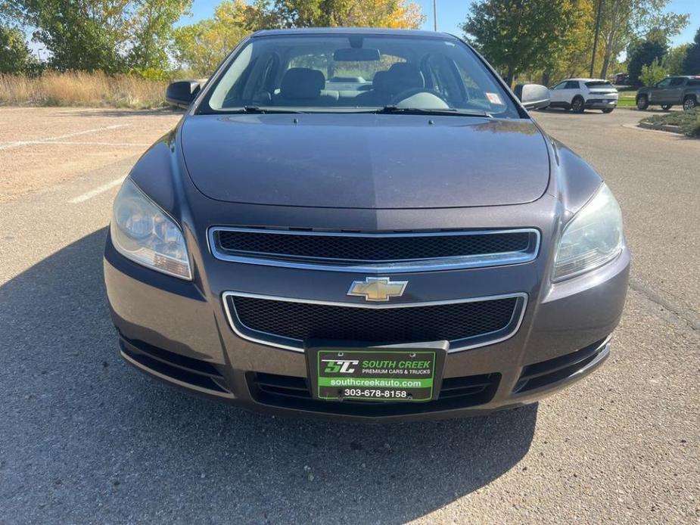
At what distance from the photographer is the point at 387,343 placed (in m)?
1.59

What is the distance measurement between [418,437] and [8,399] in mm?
1663

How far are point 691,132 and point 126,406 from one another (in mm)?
14264

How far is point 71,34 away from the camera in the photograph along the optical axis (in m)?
24.2

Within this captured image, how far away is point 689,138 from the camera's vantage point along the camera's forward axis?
493 inches

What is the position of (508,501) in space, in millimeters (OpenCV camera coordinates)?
(518, 782, 1798)

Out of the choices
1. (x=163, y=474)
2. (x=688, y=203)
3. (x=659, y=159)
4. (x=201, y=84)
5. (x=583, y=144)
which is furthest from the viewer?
(x=583, y=144)

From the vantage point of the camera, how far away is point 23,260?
3762 mm

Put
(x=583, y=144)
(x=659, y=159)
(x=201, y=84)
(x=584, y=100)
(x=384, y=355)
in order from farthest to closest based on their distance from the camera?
1. (x=584, y=100)
2. (x=583, y=144)
3. (x=659, y=159)
4. (x=201, y=84)
5. (x=384, y=355)

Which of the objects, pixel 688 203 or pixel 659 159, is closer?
pixel 688 203

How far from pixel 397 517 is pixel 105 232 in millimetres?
3538

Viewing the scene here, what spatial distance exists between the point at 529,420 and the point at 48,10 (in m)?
27.8

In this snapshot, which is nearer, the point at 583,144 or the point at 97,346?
the point at 97,346

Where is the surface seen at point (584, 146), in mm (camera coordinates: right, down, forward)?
(4690, -2322, 10977)

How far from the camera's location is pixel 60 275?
11.5ft

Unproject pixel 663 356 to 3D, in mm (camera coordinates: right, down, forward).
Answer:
(1536, 462, 2691)

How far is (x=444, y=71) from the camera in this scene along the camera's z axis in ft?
10.5

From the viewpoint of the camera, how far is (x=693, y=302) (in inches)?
130

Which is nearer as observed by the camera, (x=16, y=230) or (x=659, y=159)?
(x=16, y=230)

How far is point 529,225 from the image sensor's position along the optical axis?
1695 mm

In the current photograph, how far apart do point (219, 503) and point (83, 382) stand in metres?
0.98

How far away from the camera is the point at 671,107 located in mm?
27109

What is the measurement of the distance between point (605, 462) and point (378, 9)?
1239 inches
